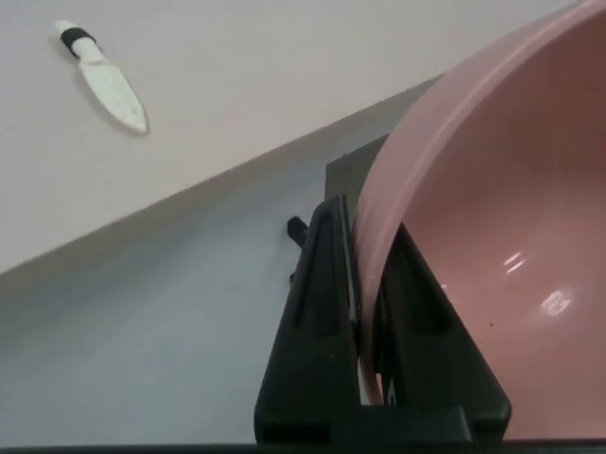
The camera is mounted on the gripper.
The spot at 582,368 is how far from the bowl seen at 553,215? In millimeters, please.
59
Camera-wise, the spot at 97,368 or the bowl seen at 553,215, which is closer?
bowl seen at 553,215
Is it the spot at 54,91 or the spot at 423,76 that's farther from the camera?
spot at 423,76
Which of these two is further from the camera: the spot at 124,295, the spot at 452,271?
spot at 124,295
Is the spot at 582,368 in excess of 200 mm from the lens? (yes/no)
No
